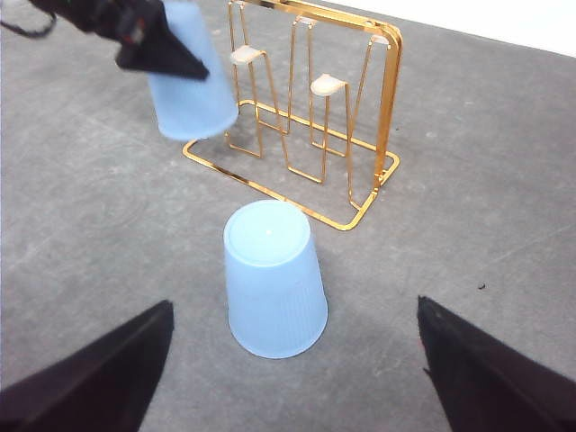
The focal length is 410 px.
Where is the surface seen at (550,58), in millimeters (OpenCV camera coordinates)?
(368, -226, 590)

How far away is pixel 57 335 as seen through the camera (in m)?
0.336

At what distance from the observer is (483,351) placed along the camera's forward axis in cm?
9.1

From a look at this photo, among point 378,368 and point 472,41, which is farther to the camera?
point 472,41

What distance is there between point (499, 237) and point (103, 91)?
536mm

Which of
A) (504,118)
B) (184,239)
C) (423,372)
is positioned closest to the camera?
(423,372)

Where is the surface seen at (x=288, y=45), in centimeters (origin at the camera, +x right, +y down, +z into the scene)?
(-1.1, -26.6, 64.0)

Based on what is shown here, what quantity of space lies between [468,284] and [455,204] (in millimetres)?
94

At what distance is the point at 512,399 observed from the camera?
0.260 feet

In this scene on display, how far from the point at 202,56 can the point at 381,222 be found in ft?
0.762

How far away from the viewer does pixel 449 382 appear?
104 mm

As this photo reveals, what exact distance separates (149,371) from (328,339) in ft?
0.773

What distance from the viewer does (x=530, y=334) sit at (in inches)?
12.73

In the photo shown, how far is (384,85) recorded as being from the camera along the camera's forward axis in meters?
0.336

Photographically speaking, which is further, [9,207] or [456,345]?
[9,207]

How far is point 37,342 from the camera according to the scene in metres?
0.332

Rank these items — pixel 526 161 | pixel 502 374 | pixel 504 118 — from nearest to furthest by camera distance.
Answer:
pixel 502 374, pixel 526 161, pixel 504 118

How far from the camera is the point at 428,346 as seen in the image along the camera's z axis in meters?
0.116

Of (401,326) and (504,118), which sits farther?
(504,118)

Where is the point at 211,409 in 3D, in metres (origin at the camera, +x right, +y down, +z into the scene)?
(-0.061, 0.139, 0.294)

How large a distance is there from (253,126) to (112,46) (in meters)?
0.325

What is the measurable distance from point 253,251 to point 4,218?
323 mm

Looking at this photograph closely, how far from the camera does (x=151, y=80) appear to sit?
38.9cm
